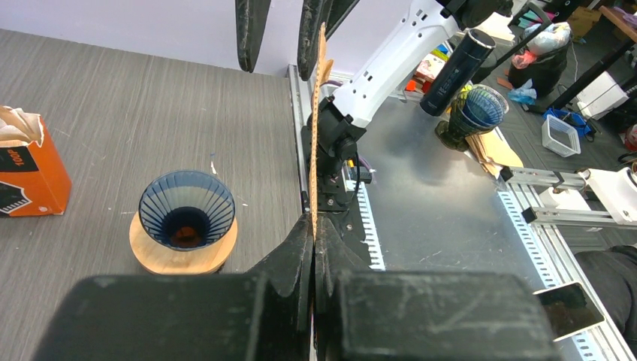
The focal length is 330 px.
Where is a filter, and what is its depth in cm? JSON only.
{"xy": [186, 202], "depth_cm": 39.0}
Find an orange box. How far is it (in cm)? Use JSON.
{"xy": [34, 176], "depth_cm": 37.8}
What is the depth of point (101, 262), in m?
0.42
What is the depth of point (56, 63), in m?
0.59
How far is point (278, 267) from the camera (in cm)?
8.5
